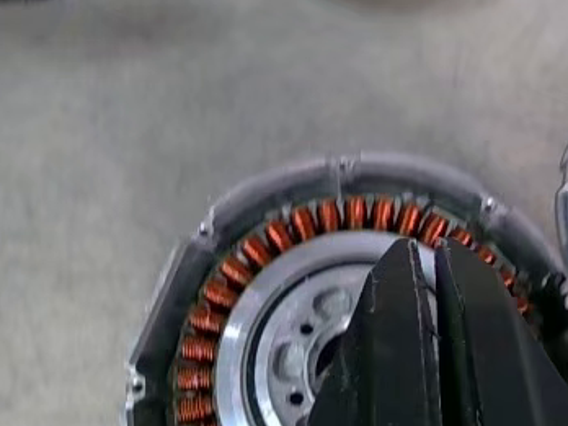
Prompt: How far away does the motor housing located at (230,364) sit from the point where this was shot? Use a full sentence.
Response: Measured from the camera, the motor housing located at (230,364) is 128 millimetres away.

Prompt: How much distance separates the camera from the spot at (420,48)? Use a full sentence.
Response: Looking through the camera, the spot at (420,48) is about 180 millimetres away.

